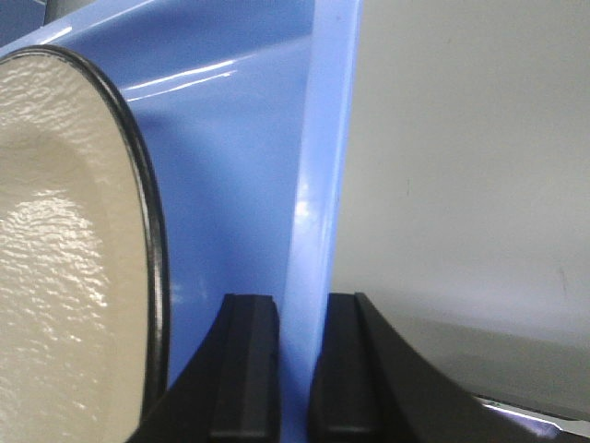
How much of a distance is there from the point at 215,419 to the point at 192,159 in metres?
0.128

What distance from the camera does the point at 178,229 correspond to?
181 mm

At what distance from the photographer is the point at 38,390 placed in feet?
0.510

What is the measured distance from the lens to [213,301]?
17.1cm

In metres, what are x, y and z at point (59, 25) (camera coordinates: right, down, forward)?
(-0.101, -0.078, 0.198)

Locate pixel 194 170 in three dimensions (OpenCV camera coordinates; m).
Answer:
(-0.040, -0.014, 0.181)

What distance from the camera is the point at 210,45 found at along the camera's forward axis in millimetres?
176

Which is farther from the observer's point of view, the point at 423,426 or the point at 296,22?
the point at 296,22

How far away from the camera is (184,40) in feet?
0.586

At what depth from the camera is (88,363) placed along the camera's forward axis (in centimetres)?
14.2

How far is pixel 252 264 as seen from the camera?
165 millimetres

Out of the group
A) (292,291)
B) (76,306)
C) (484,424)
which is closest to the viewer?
(484,424)

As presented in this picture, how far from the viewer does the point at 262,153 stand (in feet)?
0.537

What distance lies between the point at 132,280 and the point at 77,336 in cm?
3.9

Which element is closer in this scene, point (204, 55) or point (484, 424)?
point (484, 424)

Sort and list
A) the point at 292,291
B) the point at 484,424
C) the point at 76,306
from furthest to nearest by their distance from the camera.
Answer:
1. the point at 76,306
2. the point at 292,291
3. the point at 484,424

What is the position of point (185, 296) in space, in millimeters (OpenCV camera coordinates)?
(-41, 34, 173)

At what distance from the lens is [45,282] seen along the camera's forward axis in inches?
6.36

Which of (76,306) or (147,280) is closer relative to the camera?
(147,280)

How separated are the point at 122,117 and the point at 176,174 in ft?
0.207

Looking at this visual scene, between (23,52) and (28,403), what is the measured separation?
0.121 m

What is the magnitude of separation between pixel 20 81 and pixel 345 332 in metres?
0.148

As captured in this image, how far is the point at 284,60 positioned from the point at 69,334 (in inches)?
4.65
